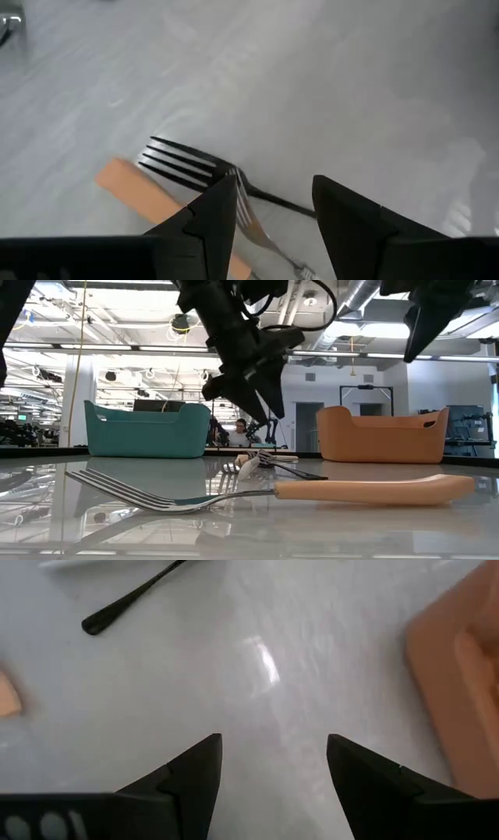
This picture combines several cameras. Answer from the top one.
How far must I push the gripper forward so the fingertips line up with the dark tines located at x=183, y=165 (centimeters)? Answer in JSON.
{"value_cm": 8.0}
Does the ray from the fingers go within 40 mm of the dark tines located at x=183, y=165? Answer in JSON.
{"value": false}
